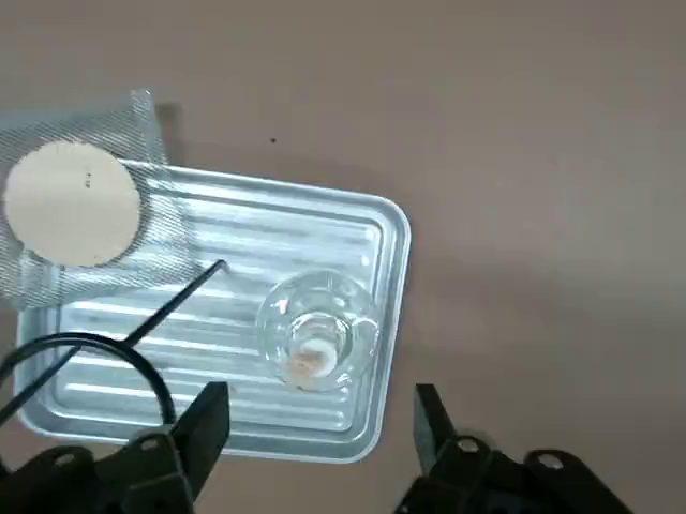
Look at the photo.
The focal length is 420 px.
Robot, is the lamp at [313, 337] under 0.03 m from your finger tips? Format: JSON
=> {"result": false}
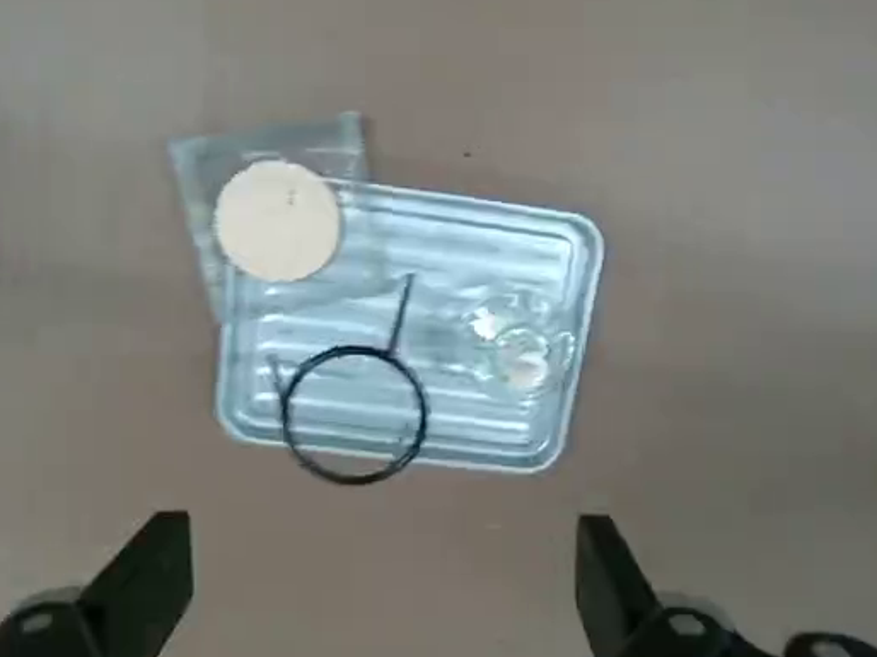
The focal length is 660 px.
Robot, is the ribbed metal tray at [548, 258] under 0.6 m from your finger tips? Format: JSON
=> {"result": true}
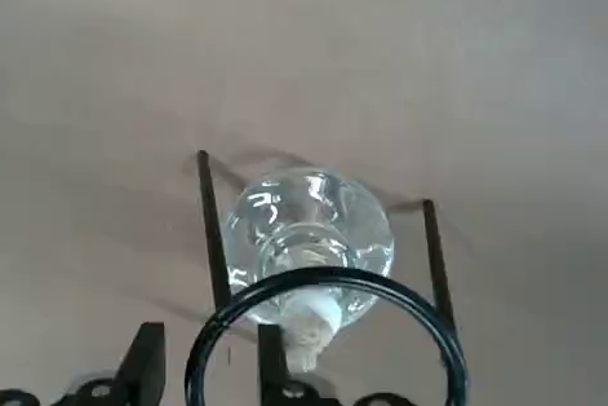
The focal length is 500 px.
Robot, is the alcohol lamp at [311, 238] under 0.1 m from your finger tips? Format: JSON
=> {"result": true}
